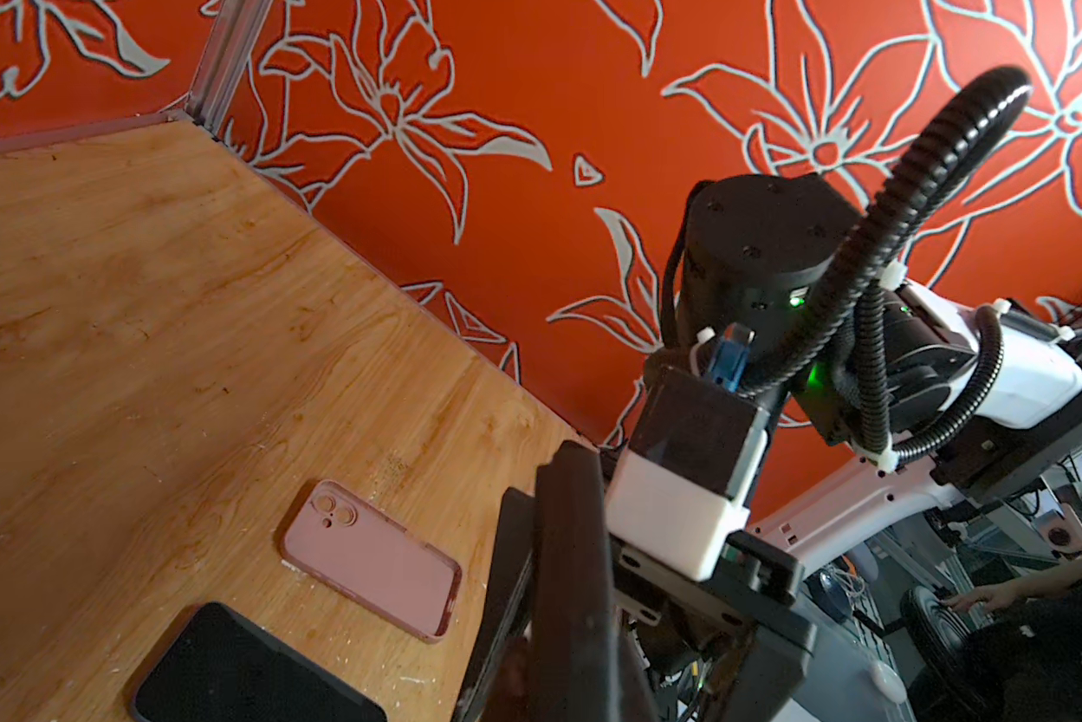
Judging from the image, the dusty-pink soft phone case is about 15.0 cm long.
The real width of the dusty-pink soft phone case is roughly 7.0 cm.
